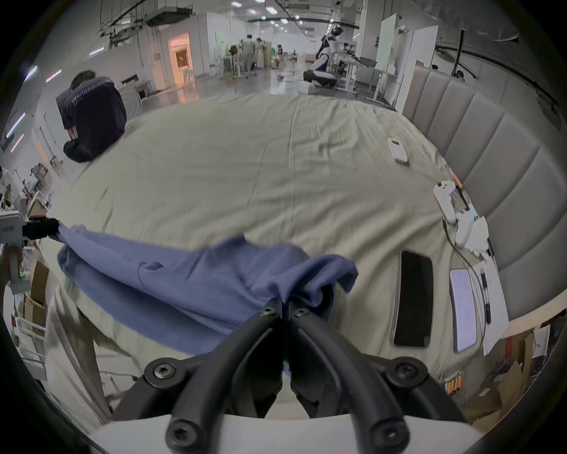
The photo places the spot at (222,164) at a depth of 37.4cm.
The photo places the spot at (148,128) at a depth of 60.0cm.
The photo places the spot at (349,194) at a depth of 32.6cm.
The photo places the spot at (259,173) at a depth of 35.4cm.
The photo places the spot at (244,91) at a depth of 267.2cm.
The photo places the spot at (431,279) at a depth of 21.7cm.
